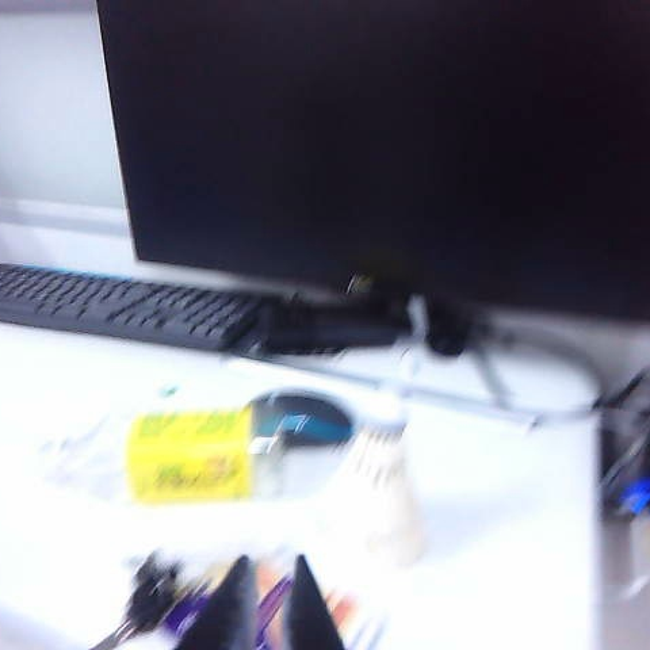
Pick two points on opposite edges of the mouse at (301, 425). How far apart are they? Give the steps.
Actual size ≈ 4.5 cm
Edges: (301, 392), (301, 446)
Apparent size = 446 − 392 = 54 px
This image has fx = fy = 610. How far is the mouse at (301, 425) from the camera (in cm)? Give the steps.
Distance = focal length × actual size / apparent size = 610 × 4.5 / 54 = 50.8 cm
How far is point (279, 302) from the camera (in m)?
0.699
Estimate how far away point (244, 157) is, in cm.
58.5
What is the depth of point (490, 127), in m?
0.490
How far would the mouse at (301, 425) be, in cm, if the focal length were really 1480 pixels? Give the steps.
Distance = focal length × actual size / apparent size = 1480 × 4.5 / 54 = 123.3 cm
